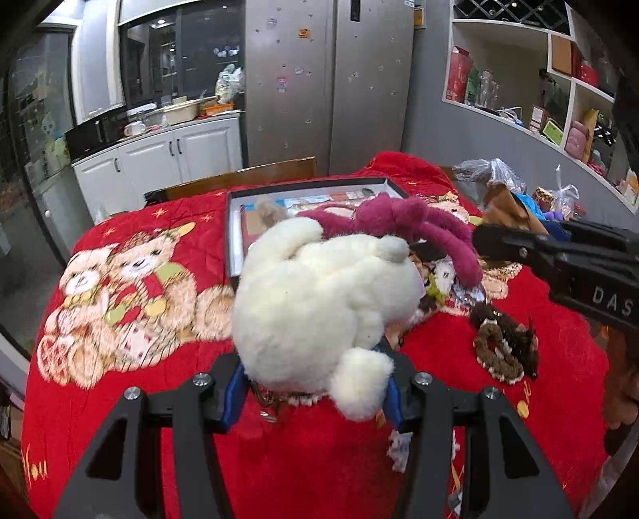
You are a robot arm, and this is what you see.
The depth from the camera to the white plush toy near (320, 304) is 89mm.
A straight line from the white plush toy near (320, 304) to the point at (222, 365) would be 46mm long.
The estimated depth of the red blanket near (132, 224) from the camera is 387mm.
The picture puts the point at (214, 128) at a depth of 1295mm.
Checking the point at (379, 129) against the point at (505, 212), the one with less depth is the point at (505, 212).
